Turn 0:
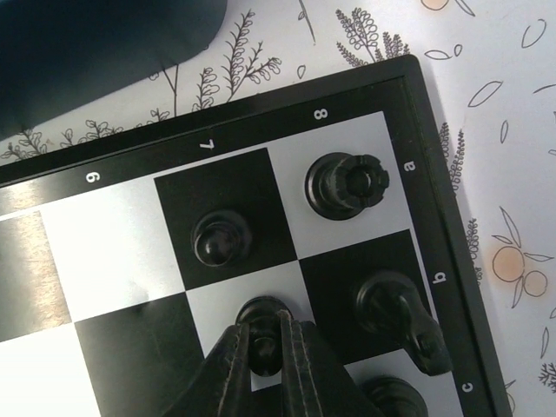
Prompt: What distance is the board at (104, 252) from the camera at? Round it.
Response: roughly 10 cm

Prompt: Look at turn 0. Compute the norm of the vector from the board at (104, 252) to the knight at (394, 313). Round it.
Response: roughly 8 cm

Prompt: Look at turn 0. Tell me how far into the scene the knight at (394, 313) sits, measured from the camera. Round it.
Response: roughly 9 cm

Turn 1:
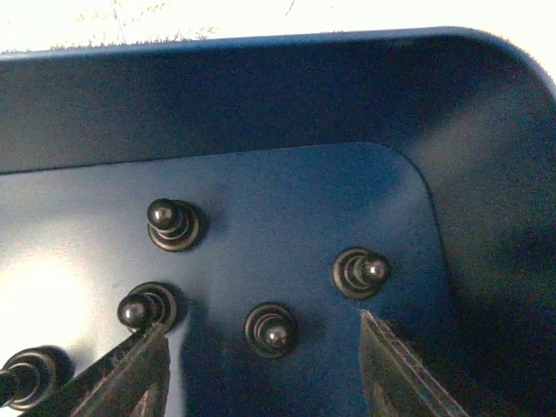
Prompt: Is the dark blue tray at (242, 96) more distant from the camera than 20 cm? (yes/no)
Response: no

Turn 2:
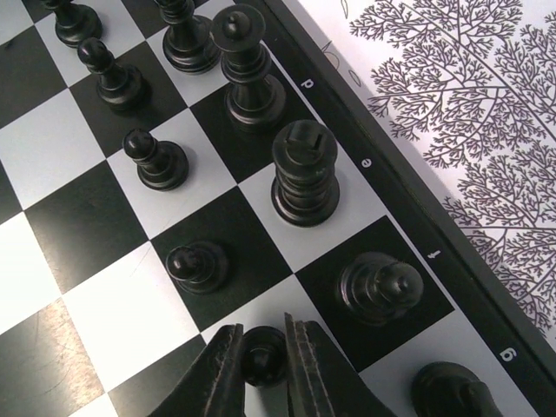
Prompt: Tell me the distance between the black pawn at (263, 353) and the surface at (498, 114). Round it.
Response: roughly 11 cm

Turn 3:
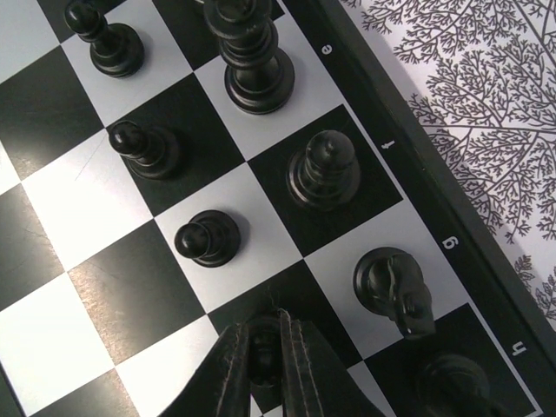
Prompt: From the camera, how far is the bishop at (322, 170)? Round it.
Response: roughly 8 cm

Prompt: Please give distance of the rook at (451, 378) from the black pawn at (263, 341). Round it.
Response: roughly 5 cm

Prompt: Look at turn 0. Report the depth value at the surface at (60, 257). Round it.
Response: roughly 10 cm

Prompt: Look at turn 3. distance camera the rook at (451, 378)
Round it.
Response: roughly 9 cm

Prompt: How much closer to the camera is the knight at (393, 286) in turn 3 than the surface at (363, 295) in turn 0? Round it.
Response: 2 cm

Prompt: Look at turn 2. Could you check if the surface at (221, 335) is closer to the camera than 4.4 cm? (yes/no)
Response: no

